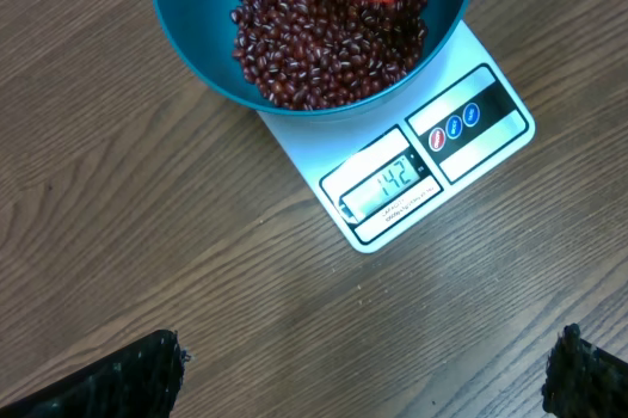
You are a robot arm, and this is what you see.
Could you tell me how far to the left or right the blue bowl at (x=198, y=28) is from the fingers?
Estimate: 4 in to the left.
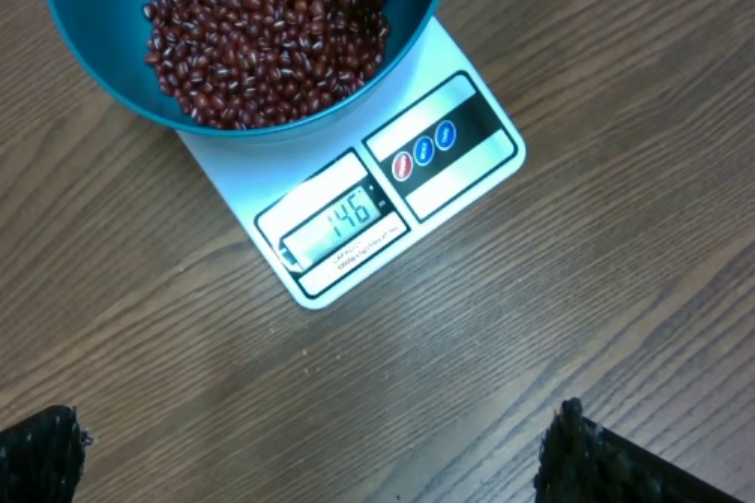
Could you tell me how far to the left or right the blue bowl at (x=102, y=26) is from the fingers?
Estimate: 4 in to the left.
